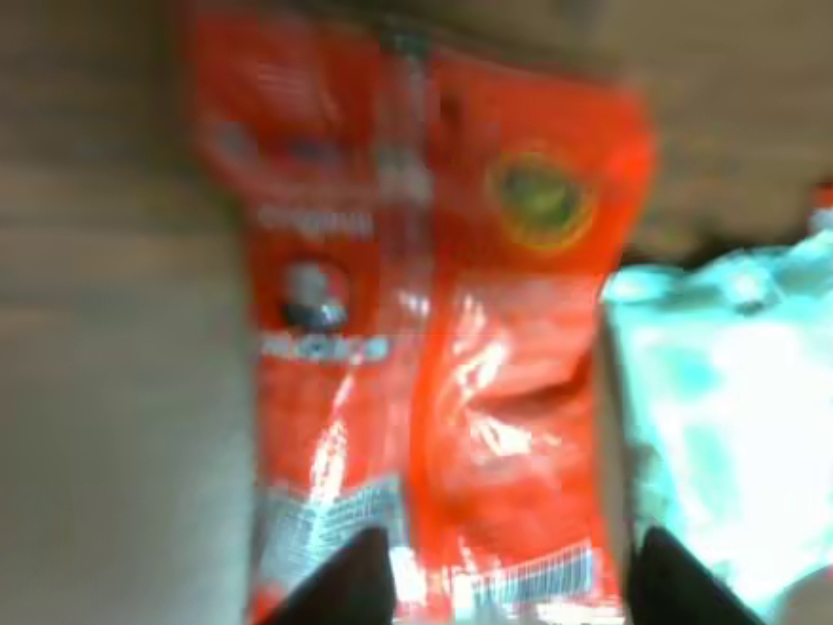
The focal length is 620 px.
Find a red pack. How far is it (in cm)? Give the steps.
Pixel: (431, 170)
Opposite edges: (407, 618), (421, 39)
Size in pixels = √((421 − 407)² + (618 − 39)²) = 579 px
Actual size ≈ 16.0 cm
Depth = focal length × actual size ÷ size in pixels = 620 × 16.0 ÷ 579 = 17.1 cm
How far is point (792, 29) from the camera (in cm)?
21.1
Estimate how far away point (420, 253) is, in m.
0.15
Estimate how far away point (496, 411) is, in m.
0.17
